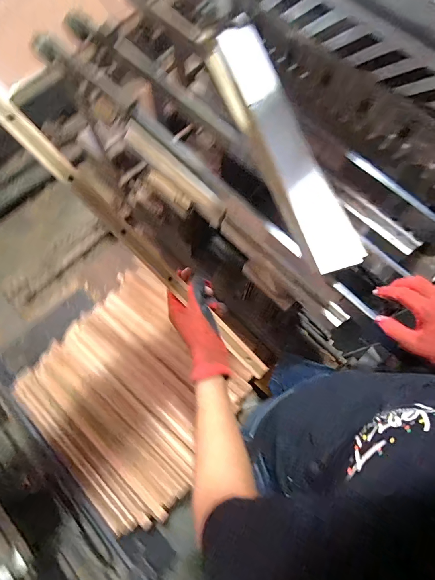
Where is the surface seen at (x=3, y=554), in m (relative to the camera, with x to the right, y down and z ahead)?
(-0.396, 0.490, 0.543)

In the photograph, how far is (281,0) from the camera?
0.597 metres

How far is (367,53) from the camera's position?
21.70 inches

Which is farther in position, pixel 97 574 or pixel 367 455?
pixel 97 574

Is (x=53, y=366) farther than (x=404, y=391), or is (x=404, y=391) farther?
(x=53, y=366)

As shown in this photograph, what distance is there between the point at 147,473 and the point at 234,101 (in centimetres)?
95.2

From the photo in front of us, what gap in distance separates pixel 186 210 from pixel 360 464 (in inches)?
26.97

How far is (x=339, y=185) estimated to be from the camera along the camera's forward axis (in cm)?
73.9

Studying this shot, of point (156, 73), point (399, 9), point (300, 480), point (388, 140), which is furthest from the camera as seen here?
point (156, 73)

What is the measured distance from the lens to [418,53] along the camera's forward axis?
496 mm

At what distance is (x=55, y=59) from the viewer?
2.494ft

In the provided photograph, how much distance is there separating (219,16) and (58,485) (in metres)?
1.199

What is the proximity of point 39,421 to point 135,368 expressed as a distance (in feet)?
1.141

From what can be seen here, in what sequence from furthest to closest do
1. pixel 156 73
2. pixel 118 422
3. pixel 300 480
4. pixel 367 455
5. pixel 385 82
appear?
pixel 118 422
pixel 156 73
pixel 385 82
pixel 300 480
pixel 367 455

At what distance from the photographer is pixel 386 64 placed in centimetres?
53.9

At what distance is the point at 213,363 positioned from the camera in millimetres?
447

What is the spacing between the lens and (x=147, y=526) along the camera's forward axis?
866 millimetres

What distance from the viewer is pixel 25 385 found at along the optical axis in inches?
37.81

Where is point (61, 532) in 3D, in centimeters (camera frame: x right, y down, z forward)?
(-40.3, 62.6, 76.6)

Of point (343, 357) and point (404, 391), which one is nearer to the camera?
point (404, 391)

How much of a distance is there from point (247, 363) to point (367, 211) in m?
0.459

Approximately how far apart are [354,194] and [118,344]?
747 millimetres

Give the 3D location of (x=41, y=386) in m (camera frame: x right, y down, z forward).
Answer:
(-0.545, 0.302, 0.944)
